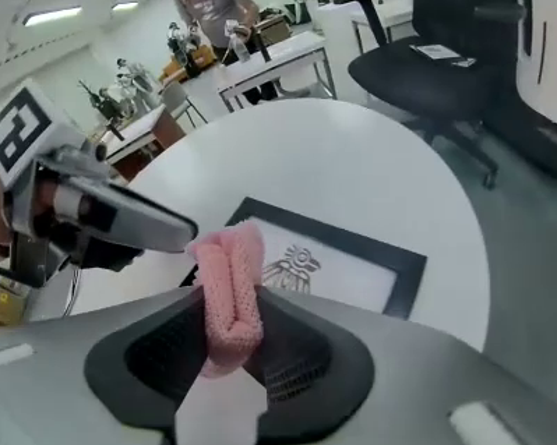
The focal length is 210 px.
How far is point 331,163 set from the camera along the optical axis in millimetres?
211

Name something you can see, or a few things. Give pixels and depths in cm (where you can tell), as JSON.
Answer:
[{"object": "black office chair", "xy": [458, 0]}, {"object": "cloth", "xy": [231, 279], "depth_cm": 10.3}]

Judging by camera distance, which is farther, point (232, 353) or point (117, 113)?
point (117, 113)

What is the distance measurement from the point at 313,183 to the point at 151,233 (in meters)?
0.150

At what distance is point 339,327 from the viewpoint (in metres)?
0.072

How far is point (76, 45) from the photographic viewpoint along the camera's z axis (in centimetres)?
217.2

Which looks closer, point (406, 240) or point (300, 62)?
point (406, 240)

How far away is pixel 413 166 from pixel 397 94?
601 millimetres

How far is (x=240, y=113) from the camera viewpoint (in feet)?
1.097

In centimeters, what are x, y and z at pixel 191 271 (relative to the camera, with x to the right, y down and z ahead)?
(-8.1, 4.9, 19.2)

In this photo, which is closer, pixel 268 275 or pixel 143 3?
pixel 268 275

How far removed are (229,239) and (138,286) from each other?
165mm

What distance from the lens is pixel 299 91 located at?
1.421 m

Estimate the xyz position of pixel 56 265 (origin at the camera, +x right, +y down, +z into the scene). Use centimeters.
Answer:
(-16.8, 4.4, 11.2)

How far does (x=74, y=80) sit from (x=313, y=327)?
5564 mm

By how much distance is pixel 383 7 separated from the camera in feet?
3.108

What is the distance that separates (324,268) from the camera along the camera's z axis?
0.158 metres

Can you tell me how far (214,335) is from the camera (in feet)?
0.296
